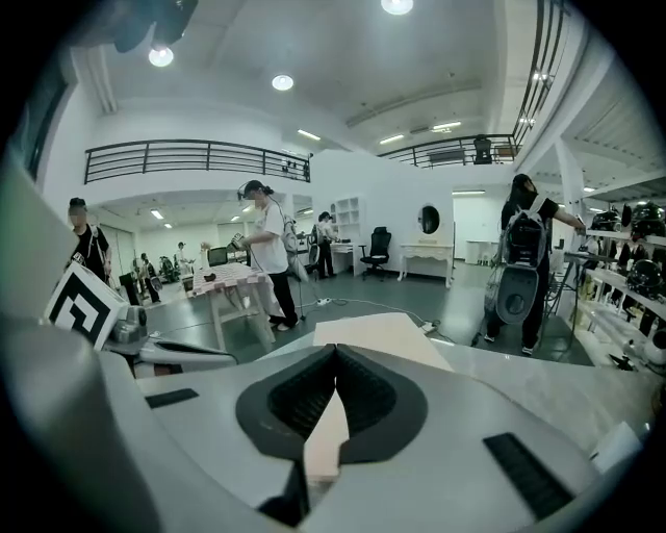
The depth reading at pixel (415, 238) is 10 ft.
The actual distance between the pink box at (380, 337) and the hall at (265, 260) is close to 5 ft.
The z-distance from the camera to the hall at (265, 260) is 5 ft.
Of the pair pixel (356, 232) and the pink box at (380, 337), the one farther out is pixel (356, 232).
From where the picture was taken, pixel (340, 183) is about 13 ft away.
